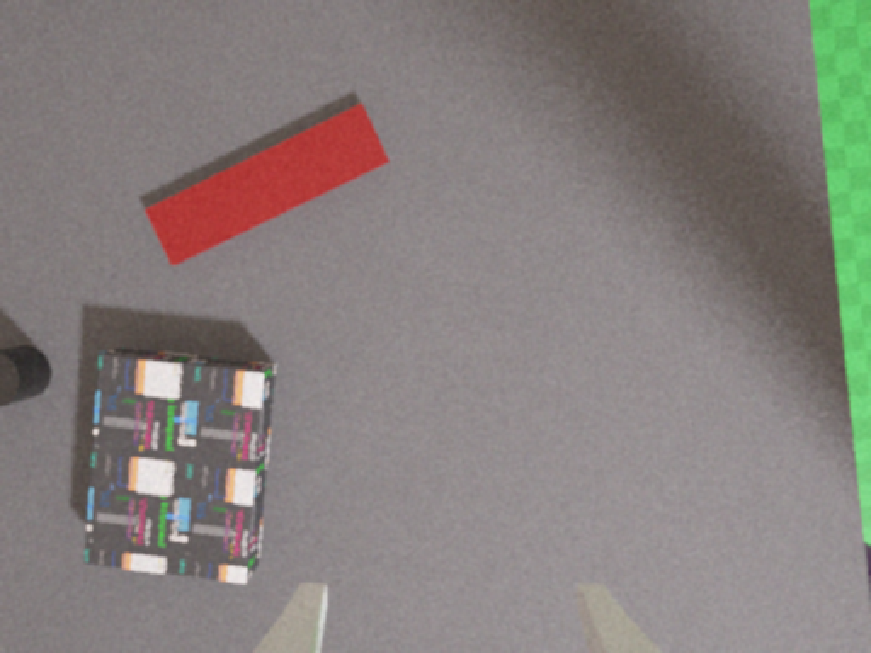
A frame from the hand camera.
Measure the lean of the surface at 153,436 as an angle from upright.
90°
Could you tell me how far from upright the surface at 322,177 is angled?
89°
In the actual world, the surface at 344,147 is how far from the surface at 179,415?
0.163 m
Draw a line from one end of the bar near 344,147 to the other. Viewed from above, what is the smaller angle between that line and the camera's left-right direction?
25°
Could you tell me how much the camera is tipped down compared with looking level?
85°
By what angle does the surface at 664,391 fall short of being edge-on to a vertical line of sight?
90°
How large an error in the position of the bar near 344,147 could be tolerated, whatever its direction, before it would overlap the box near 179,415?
0.048 m
